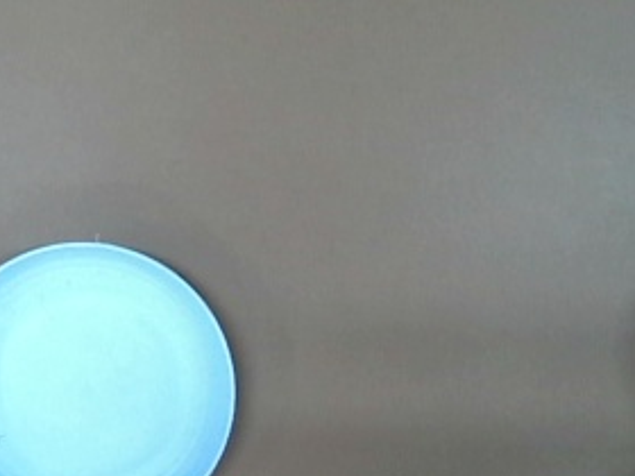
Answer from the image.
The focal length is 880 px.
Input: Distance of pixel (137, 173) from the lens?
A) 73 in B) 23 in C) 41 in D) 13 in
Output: B
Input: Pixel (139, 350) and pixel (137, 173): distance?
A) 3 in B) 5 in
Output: B
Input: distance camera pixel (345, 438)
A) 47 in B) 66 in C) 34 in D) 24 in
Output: D
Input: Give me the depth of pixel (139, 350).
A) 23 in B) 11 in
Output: A
